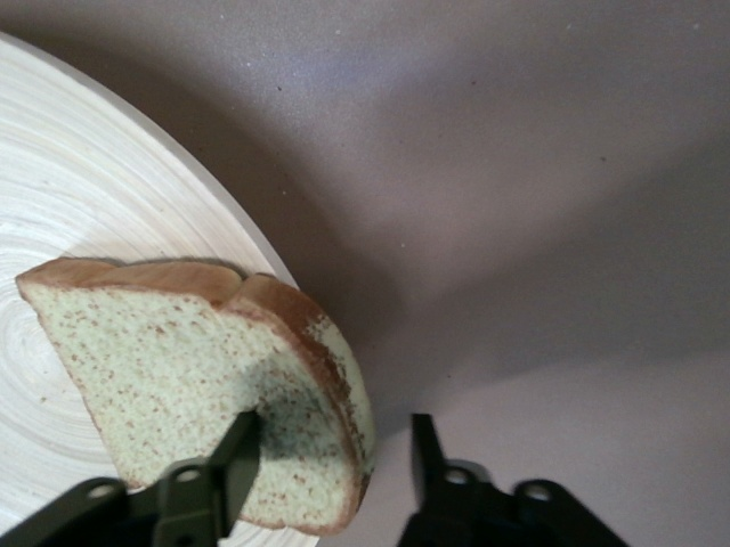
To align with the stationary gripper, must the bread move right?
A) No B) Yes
B

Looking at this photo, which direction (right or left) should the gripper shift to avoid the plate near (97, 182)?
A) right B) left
A

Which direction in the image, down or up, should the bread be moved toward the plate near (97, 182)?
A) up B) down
A

